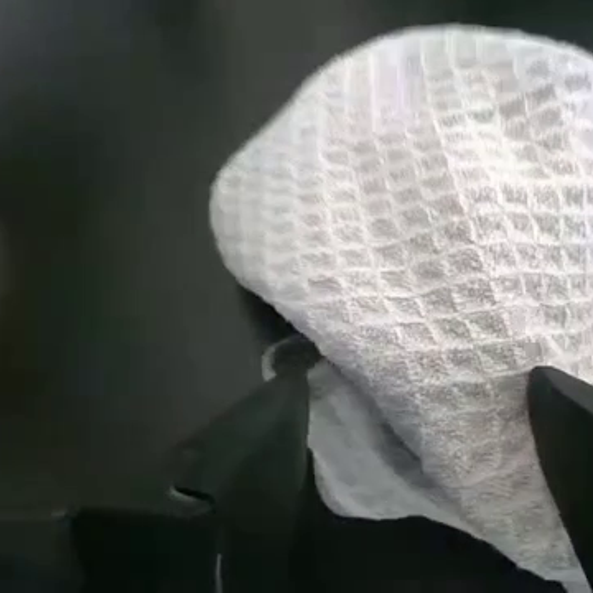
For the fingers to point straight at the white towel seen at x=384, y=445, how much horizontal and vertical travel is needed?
You'd go 7 millimetres left and 26 millimetres down.

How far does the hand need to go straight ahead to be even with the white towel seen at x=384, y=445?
18 millimetres or so.

